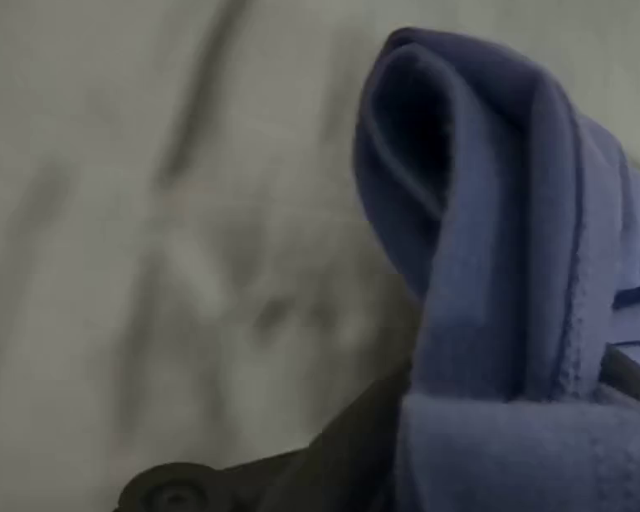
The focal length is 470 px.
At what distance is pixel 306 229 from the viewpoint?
0.383 feet

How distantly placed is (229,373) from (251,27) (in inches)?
3.22

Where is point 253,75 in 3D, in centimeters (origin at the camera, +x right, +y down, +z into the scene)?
(-1.8, -4.3, 11.2)

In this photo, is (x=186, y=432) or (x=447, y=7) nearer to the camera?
(x=186, y=432)

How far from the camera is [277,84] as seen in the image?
11.4 centimetres

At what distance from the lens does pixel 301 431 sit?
114mm

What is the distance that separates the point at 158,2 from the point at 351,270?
0.081m

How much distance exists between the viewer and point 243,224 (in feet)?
0.366

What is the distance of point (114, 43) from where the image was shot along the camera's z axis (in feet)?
0.330

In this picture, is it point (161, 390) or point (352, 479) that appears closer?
point (352, 479)

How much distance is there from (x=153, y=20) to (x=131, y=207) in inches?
1.70

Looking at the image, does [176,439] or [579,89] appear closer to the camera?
[176,439]

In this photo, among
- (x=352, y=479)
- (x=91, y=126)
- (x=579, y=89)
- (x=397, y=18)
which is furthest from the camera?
(x=579, y=89)

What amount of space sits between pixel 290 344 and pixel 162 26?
79 millimetres

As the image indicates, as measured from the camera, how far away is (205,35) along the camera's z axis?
0.108 metres

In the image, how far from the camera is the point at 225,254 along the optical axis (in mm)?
110

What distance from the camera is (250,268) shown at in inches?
4.41

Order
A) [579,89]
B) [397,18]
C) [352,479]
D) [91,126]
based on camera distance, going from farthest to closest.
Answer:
[579,89] > [397,18] > [91,126] > [352,479]

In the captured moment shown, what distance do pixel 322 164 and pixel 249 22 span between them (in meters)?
0.040

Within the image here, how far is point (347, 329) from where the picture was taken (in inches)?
4.70

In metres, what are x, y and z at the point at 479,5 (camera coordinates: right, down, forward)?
(0.050, -0.084, 0.137)

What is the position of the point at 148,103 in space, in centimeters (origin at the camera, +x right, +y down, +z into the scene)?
(-4.1, -3.1, 10.4)

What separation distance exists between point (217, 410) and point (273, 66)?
0.270 ft
